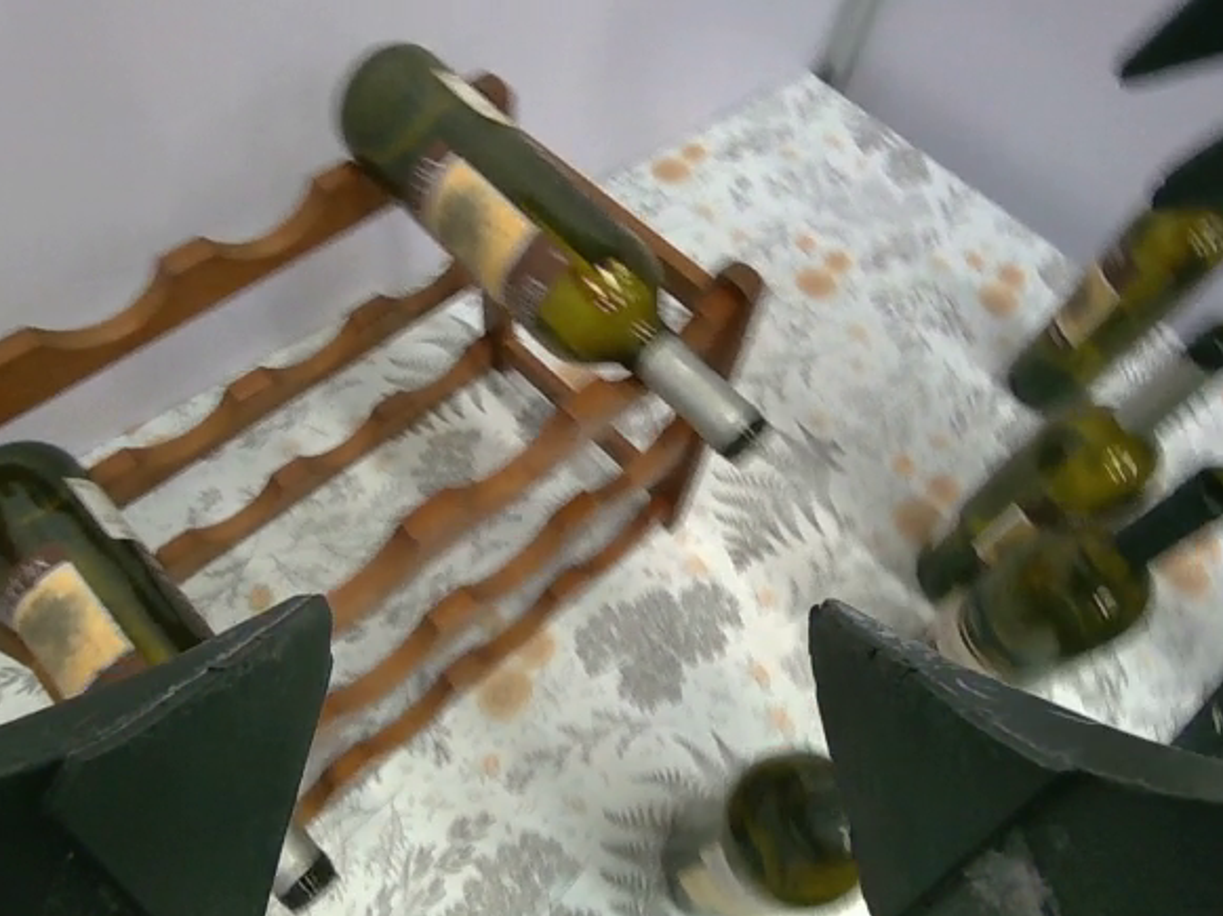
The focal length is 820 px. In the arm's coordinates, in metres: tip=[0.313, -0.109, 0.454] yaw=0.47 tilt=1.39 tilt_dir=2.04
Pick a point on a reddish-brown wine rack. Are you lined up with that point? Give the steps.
Reddish-brown wine rack: pixel (22, 369)
Where the gripper would land if lowered vertically: (542, 883)
Error right in the image ≈ -0.262 m
Error up in the image ≈ 0.197 m
Image right, in the arm's axes = (cos(yaw), sin(yaw)) = (cos(0.47), sin(0.47)) = (0.892, 0.453)
Image up, in the arm's axes = (-sin(yaw), cos(yaw)) = (-0.453, 0.892)
Move = error right * image right + error up * image up = -0.262 * (0.892, 0.453) + 0.197 * (-0.453, 0.892) = (-0.323, 0.057) m
New position = tip + move = (0.313, -0.109) + (-0.323, 0.057) = (-0.010, -0.052) m
Distance to move = sqrt((-0.323)^2 + 0.057^2) = 0.328 m
Lined up (within 0.02 m)? 0.328 >= 0.02, so no
